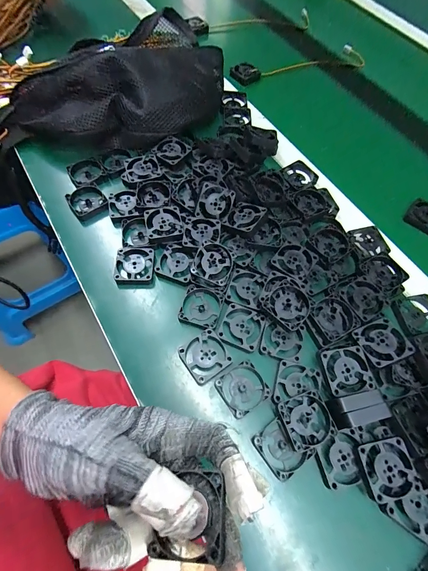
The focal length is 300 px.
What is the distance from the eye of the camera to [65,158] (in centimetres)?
39.1

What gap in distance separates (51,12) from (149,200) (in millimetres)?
477

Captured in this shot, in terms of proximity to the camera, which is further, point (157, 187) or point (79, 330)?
point (79, 330)

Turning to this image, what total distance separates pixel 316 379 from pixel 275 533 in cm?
12.5

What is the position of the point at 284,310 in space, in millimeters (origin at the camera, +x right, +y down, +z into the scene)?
(69, 25, 292)

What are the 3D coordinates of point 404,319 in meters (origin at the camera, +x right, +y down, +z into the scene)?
(0.204, 0.036, 0.319)

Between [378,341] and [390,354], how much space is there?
0.047ft

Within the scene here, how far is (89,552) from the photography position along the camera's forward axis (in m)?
0.151

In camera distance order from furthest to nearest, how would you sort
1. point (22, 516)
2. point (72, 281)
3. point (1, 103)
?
point (72, 281), point (1, 103), point (22, 516)

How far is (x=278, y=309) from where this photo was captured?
11.53 inches

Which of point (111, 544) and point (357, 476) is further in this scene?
point (357, 476)

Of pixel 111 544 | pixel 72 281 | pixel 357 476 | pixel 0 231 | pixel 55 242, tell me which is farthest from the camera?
pixel 72 281

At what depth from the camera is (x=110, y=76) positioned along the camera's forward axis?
0.369 metres

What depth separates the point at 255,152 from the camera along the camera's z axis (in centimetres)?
38.9

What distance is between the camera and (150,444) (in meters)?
0.181

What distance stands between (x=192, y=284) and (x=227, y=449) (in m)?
0.171

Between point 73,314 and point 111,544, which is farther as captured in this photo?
point 73,314

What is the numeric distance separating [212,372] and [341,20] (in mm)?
859

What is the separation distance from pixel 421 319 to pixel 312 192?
0.191m

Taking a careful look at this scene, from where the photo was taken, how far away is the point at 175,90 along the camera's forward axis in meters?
0.387

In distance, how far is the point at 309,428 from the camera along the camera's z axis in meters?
0.257

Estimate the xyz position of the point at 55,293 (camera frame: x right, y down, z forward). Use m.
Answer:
(-0.500, 0.026, 0.939)

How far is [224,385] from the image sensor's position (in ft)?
0.916
